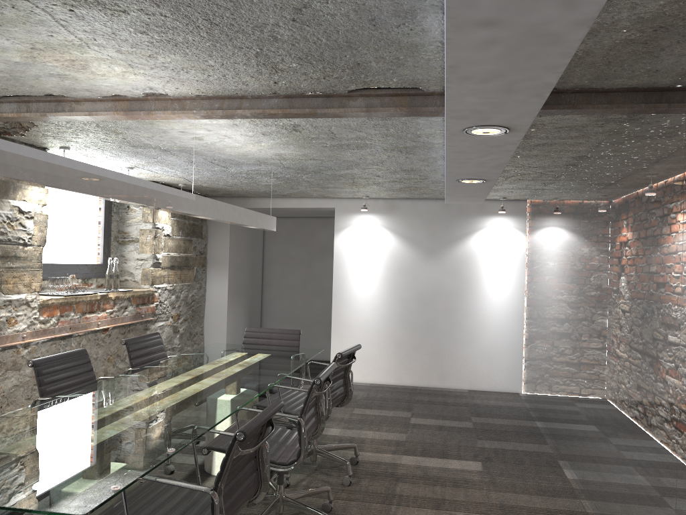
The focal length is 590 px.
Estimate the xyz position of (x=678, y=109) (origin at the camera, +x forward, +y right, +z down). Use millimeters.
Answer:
(2321, 1310, -577)

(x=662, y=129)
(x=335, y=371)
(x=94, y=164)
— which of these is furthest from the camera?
(x=94, y=164)

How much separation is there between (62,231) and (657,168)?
457cm

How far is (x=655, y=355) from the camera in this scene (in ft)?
8.18

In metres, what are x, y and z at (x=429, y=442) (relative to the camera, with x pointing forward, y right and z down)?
(4.68, 0.68, 1.45)

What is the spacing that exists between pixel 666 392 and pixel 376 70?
172 cm

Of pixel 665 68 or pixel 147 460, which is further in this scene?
pixel 665 68

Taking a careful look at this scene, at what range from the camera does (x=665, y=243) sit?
2.41 meters

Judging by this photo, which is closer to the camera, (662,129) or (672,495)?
(672,495)

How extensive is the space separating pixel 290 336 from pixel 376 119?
2.26m

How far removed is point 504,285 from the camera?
21.8ft

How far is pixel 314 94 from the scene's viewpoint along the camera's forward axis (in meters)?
2.68

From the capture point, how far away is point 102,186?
2347mm

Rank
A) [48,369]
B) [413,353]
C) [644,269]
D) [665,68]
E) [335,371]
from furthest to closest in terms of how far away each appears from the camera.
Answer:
[413,353] → [335,371] → [48,369] → [644,269] → [665,68]

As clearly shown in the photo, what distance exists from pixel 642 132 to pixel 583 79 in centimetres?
59

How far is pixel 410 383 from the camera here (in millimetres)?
6817

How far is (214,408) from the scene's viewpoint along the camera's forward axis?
272 centimetres

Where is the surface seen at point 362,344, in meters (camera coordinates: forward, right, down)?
(6.91, 0.23, 1.01)

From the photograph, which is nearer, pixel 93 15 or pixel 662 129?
pixel 93 15

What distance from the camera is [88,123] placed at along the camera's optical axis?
135 inches

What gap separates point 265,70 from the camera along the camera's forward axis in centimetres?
237

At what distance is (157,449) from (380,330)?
4.89 meters

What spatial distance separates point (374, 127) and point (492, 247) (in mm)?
3743
